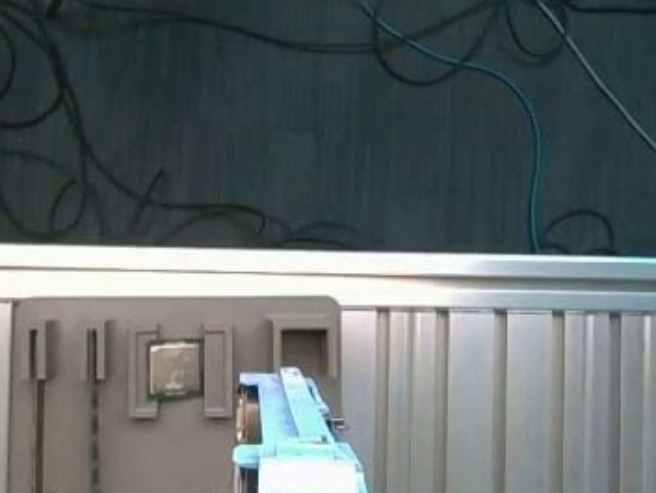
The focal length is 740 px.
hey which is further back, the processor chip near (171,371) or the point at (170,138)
point at (170,138)
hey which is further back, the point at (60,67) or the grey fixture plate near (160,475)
point at (60,67)
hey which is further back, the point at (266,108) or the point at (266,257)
point at (266,108)
